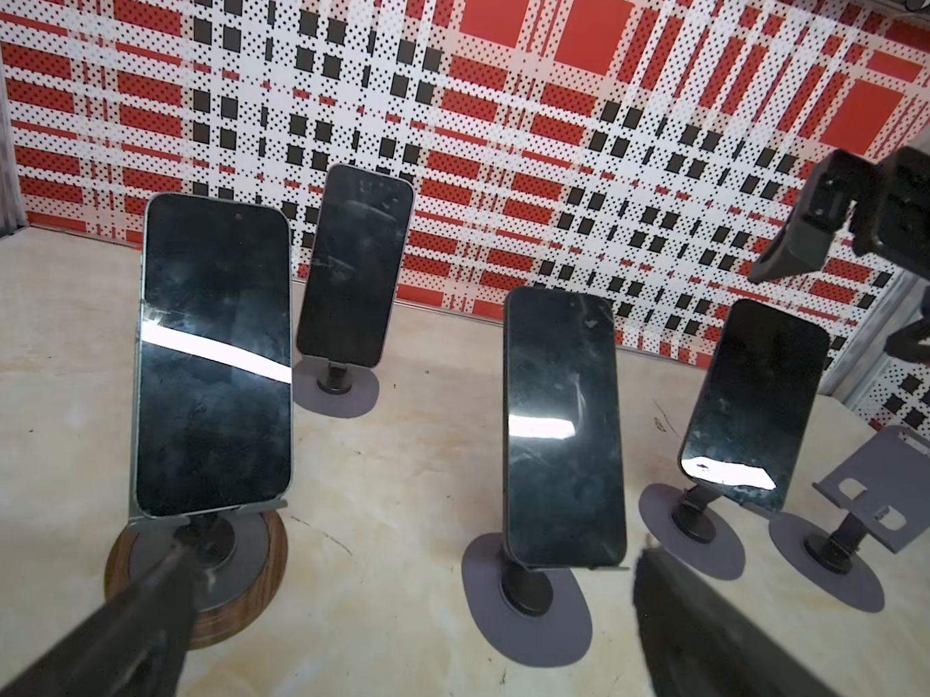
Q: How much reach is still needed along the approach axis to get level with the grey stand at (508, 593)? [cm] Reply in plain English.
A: Projected onto the approach axis, the distance from the fingertips to the grey stand at (508, 593) comes to 12.4 cm.
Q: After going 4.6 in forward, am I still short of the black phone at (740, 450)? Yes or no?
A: yes
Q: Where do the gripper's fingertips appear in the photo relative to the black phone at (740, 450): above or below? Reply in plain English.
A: The gripper's fingertips appear below the black phone at (740, 450) in the photo.
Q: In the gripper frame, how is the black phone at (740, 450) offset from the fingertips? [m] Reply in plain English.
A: In gripper coordinates, the offset from the fingertips to the black phone at (740, 450) is 0.245 m right, 0.151 m down and 0.201 m forward.
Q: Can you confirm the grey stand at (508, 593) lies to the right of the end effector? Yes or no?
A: yes
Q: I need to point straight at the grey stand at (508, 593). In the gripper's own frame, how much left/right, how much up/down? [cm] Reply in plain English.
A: The in-plane displacement from the gripper axis to the grey stand at (508, 593) amounts to 6.1 cm right and 18.8 cm down.
